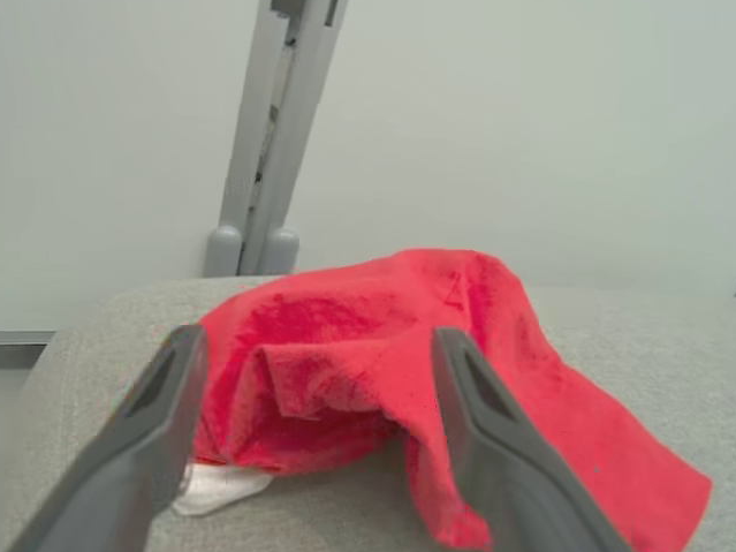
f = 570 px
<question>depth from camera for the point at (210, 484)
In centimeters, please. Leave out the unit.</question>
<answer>21.6</answer>
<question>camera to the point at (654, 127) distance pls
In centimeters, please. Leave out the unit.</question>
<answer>77.2</answer>
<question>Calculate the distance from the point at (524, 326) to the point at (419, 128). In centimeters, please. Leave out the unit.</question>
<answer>44.0</answer>
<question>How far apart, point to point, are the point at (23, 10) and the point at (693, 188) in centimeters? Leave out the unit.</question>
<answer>88.0</answer>
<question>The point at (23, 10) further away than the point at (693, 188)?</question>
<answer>No.</answer>
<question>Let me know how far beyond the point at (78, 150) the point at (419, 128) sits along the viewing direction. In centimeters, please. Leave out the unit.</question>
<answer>13.3</answer>
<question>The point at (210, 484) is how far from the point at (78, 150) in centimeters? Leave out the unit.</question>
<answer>41.4</answer>
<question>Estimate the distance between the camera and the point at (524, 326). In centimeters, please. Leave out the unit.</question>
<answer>24.2</answer>
